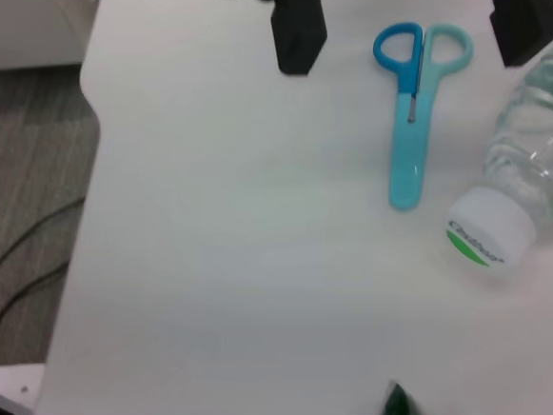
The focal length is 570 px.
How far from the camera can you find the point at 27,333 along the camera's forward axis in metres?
1.198

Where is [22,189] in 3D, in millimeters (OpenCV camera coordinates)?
(-618, -43, 1409)

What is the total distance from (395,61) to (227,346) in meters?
0.176

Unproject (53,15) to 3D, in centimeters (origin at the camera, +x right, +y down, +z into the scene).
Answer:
(-53.4, -46.0, 138.7)

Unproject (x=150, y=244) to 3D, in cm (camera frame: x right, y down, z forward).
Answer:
(-6.3, 1.8, 28.9)

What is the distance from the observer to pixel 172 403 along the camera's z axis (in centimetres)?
24.3

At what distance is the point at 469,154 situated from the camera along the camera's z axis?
28.0 centimetres

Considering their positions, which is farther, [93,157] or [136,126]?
[93,157]

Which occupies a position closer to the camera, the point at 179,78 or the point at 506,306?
the point at 506,306

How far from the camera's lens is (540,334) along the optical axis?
0.228m

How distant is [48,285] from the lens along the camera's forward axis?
4.110 feet

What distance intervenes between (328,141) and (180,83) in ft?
0.348

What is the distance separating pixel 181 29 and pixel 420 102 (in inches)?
6.72

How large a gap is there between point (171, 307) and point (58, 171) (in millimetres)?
1258

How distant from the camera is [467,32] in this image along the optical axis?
325 mm

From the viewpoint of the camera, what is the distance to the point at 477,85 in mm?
303

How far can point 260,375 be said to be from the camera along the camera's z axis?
0.792 feet

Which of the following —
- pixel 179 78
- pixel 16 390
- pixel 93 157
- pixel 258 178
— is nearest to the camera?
pixel 258 178

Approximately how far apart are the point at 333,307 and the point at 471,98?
134mm

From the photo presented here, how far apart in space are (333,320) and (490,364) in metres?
0.063

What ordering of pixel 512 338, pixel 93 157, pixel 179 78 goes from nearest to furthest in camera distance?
pixel 512 338, pixel 179 78, pixel 93 157

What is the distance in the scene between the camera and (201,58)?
1.174 feet
